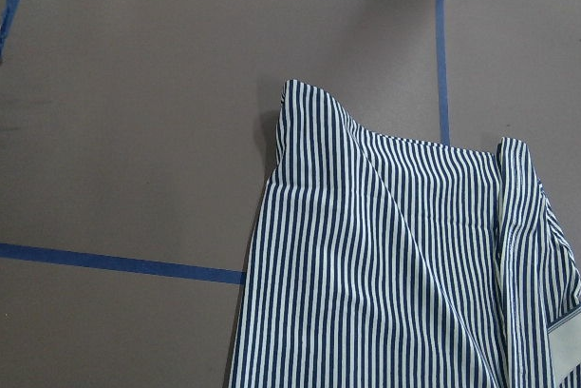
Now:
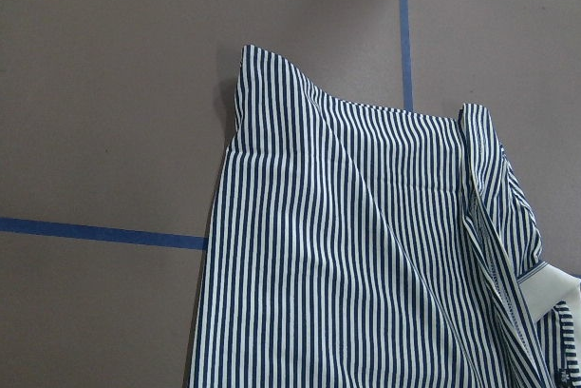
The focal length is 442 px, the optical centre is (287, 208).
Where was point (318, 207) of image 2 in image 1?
[357, 243]
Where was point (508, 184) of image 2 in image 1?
[546, 222]
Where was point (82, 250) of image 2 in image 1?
[122, 282]
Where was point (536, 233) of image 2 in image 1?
[576, 273]
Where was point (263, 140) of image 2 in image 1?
[304, 173]
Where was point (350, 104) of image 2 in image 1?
[387, 138]
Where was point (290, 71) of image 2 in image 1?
[332, 106]
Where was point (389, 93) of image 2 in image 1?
[426, 127]
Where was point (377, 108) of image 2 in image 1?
[414, 142]
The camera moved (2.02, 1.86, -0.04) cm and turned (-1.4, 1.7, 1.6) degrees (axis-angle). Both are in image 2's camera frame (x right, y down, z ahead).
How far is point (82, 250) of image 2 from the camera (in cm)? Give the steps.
Same point in image 1: (122, 282)
Lens distortion: small
Without the rotation = (122, 282) rotated by (1.4, -1.7, -1.6) degrees = (110, 277)
Shift in x = 110 − 82 = 28 px
Pixels from centre = 110 − 287 = -177 px
Depth = (focal length × move right − pixels from centre × move ahead) ÷ shift = (442 × 2.02 − (-177) × (-0.04)) ÷ 28 = (892.84 − 7.08) ÷ 28 = 885.76 ÷ 28 = 31.6 cm
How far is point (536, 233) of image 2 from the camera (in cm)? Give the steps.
Same point in image 1: (576, 273)
Lens distortion: small
Without the rotation = (576, 273) rotated by (1.4, -1.7, -1.6) degrees = (558, 253)
Shift in x = 558 − 536 = 22 px
Pixels from centre = 558 − 287 = 271 px
Depth = (focal length × move right − pixels from centre × move ahead) ÷ shift = (442 × 2.02 − 271 × (-0.04)) ÷ 22 = (892.84 − (-10.84)) ÷ 22 = 903.68 ÷ 22 = 41.1 cm
